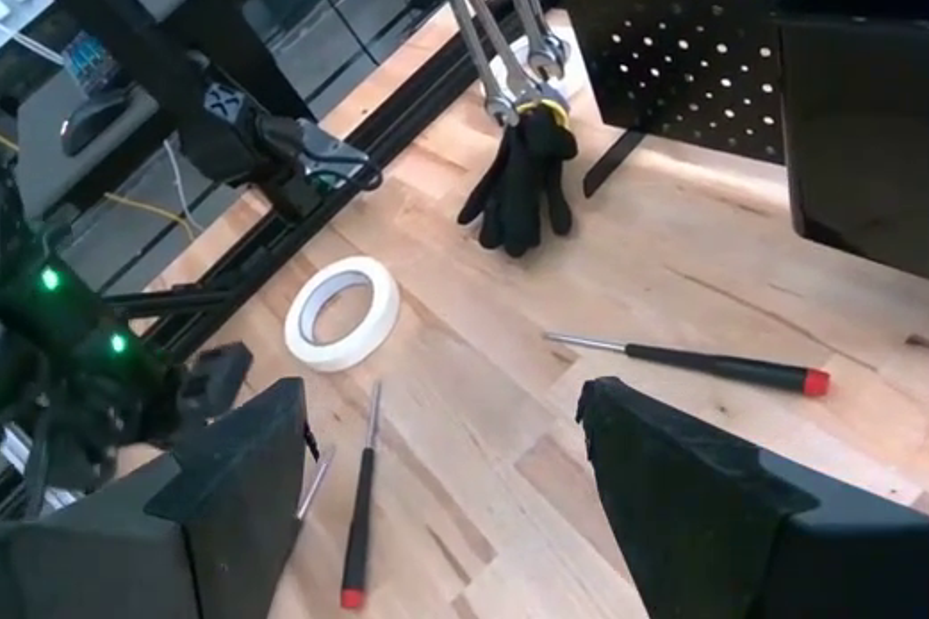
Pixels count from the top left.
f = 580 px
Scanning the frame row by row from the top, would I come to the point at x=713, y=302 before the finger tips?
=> Yes
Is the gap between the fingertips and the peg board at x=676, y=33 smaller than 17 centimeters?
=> No
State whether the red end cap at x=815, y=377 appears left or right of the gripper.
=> right
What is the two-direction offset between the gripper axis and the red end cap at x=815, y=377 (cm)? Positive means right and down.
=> 21.7, 9.3
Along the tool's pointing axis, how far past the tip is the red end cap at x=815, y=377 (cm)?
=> 18.0
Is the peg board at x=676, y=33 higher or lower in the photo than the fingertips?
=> Higher
